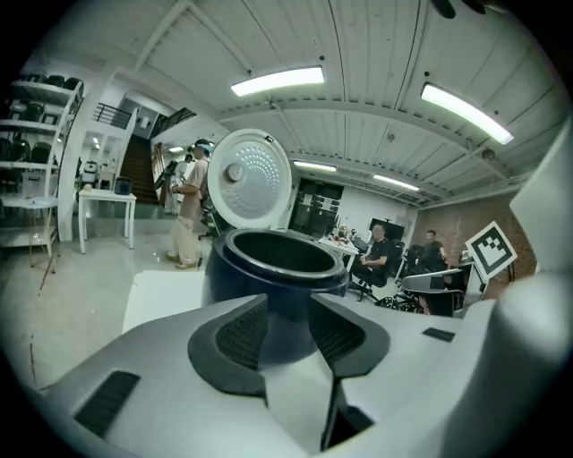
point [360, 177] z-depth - 12.4 feet.
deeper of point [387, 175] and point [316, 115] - Point [387, 175].
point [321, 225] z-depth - 15.5 feet.
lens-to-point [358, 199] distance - 14.2 feet.
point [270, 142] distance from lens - 1.1 feet.
